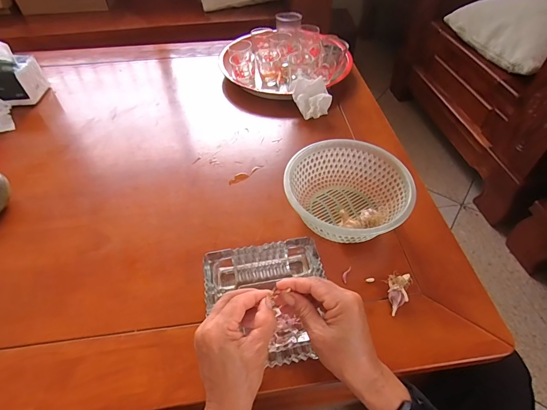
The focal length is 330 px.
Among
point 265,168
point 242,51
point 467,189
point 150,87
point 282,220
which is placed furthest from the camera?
point 467,189

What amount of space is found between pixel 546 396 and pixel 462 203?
652 millimetres

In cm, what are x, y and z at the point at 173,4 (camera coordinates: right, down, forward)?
(-47.1, -94.7, 156.5)

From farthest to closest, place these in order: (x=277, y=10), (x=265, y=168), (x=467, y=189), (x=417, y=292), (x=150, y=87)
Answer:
(x=277, y=10) → (x=467, y=189) → (x=150, y=87) → (x=265, y=168) → (x=417, y=292)

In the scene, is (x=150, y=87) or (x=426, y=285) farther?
(x=150, y=87)

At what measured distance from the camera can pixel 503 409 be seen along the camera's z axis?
1.530 ft

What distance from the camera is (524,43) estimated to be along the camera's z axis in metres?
0.965

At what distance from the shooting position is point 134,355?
38.2 centimetres

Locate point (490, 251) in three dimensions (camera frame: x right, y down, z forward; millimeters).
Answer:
(746, 159, 1116)

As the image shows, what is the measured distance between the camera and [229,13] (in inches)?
56.99

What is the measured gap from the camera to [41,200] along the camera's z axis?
53.8 cm

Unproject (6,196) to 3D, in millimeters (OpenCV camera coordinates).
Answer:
(-416, -13, 521)

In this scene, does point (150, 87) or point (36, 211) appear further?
point (150, 87)

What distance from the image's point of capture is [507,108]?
104.3 centimetres

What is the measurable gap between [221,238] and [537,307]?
3.467ft

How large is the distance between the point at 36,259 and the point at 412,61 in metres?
1.614

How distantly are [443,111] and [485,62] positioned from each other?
0.843ft

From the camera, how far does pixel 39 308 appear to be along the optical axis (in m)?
0.420

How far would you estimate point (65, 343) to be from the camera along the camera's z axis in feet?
1.282

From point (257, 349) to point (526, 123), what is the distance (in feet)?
3.634

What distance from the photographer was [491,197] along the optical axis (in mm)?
1156

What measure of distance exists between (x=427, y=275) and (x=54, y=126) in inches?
30.24

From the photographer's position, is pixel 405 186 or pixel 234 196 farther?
pixel 234 196
